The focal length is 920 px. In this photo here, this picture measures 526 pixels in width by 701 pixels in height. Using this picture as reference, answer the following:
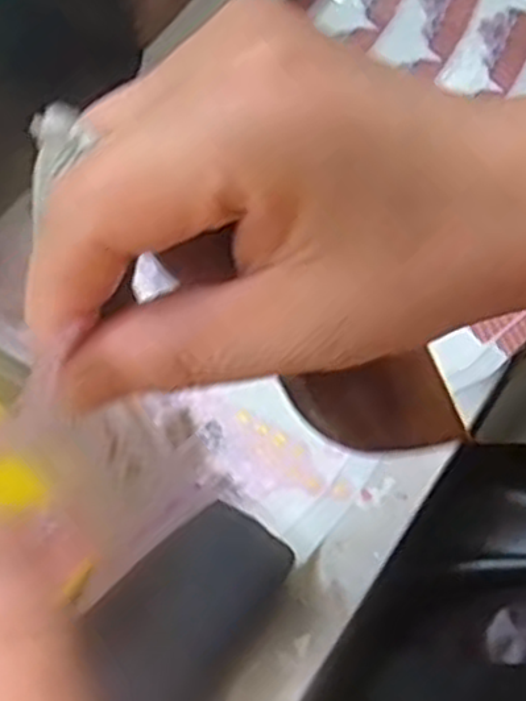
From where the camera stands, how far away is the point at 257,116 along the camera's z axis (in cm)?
17.1

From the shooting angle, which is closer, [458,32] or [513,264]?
[513,264]

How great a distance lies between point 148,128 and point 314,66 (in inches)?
1.31

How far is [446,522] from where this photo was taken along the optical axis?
0.514 m

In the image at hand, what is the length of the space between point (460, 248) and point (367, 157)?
3.0 cm

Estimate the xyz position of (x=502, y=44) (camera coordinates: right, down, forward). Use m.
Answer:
(0.147, -0.186, 0.558)

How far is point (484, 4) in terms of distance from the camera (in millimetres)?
570

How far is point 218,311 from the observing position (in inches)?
7.70

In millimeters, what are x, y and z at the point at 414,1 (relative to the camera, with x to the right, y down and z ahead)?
(95, -214, 569)

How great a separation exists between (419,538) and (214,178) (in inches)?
14.79

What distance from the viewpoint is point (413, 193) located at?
182 mm

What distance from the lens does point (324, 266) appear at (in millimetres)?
190

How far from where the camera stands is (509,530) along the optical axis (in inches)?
20.05

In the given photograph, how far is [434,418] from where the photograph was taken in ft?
0.832

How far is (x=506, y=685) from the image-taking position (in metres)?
0.380

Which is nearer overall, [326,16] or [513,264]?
[513,264]

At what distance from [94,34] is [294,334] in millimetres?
405

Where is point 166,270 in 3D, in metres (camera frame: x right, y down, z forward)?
(-0.019, -0.016, 0.190)

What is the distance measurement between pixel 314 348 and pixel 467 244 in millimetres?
40
